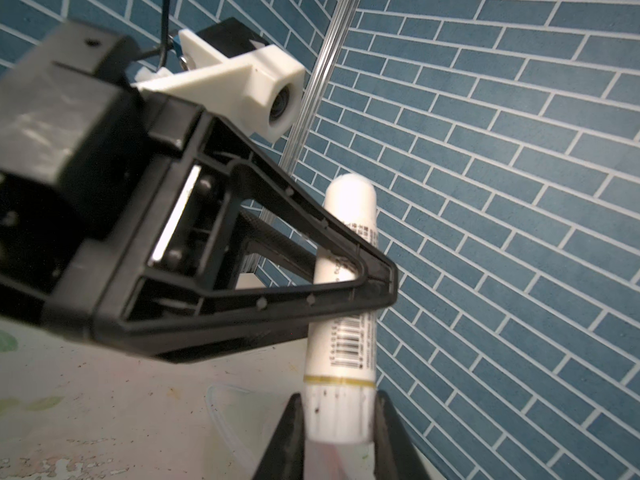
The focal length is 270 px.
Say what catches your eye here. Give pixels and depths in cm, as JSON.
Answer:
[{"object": "glue stick", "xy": [349, 340], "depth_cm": 8.6}]

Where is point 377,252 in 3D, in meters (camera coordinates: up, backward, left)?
(-0.004, -0.097, -0.021)

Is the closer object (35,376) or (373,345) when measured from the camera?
(373,345)

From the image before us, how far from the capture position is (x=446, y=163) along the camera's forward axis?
53.2 centimetres

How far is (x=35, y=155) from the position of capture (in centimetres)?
5.3

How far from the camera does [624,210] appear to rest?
36.7 centimetres

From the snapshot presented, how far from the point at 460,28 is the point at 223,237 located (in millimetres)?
670

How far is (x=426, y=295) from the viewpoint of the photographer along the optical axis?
0.535 meters

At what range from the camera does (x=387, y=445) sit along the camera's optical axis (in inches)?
2.61

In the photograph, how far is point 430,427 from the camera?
51.0cm

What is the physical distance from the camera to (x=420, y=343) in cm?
53.6

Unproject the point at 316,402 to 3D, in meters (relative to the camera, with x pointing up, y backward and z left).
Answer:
(-0.047, -0.082, 0.001)

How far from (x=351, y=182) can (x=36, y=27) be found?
553 millimetres

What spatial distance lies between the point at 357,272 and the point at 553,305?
484mm

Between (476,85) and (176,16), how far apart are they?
54.9 cm

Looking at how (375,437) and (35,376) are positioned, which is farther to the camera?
(35,376)

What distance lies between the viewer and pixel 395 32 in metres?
0.625

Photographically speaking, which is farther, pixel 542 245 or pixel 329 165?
pixel 329 165
